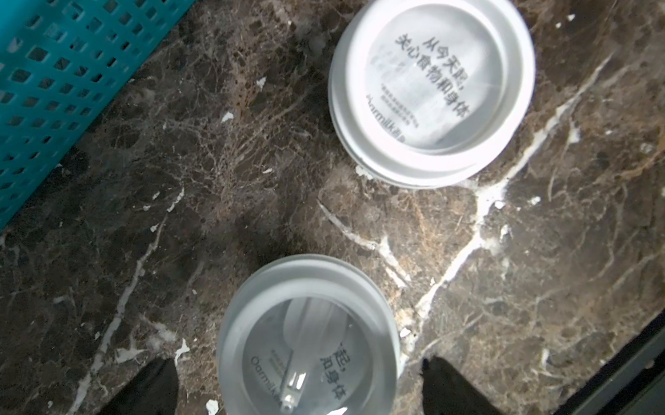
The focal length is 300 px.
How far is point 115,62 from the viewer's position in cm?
14.6

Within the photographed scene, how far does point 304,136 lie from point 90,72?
115mm

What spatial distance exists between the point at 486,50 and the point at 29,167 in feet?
0.75

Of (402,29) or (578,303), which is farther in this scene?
(578,303)

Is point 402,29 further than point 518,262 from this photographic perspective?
No

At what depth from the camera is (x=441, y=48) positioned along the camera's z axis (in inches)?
4.56

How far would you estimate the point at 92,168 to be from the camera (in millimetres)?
174

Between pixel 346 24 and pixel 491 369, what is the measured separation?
0.21m

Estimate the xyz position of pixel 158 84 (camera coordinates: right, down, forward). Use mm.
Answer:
(-109, -73, 175)

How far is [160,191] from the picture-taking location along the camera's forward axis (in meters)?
0.18

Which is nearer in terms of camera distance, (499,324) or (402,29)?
(402,29)

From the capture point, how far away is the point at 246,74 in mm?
178

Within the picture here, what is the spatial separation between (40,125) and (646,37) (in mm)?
333

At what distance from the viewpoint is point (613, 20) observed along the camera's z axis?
18.9cm

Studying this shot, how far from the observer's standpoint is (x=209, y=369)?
183 millimetres

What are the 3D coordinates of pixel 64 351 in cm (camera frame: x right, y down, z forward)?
(-17.4, 8.8, 17.7)

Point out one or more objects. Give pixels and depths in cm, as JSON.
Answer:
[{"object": "black rail", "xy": [642, 381], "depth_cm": 19.7}]

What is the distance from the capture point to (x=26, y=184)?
0.16m
